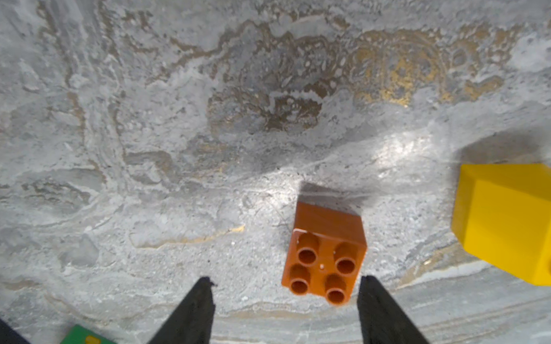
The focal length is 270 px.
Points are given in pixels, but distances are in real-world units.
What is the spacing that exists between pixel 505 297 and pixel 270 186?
0.421 feet

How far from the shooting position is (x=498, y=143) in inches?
4.14

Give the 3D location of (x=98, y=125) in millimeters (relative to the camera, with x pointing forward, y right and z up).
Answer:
(134, -86, 22)

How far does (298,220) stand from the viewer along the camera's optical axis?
0.395 feet

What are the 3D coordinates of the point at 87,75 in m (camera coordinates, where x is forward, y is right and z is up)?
(0.124, -0.086, 0.042)

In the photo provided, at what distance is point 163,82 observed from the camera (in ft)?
0.391

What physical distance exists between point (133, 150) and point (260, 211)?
0.228ft

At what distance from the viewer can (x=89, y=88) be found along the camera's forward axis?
127mm

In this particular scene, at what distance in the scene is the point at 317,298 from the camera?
0.508ft

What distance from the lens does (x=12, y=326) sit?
0.216 m

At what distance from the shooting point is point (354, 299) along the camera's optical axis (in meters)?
0.150

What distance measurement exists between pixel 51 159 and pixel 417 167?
184mm

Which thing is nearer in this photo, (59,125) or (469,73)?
(469,73)

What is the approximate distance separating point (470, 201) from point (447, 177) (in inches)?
0.51

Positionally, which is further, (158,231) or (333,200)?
(158,231)

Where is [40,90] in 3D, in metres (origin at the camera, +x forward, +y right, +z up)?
(0.131, -0.113, 0.038)

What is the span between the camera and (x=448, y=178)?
0.115 metres

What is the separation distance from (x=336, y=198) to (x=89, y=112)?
0.410 feet

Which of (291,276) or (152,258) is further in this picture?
(152,258)

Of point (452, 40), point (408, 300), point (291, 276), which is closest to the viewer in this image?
point (452, 40)

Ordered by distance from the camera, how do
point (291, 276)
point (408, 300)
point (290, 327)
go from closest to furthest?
point (291, 276) < point (408, 300) < point (290, 327)

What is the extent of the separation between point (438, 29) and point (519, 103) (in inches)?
1.69

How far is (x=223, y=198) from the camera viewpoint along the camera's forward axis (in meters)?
0.139
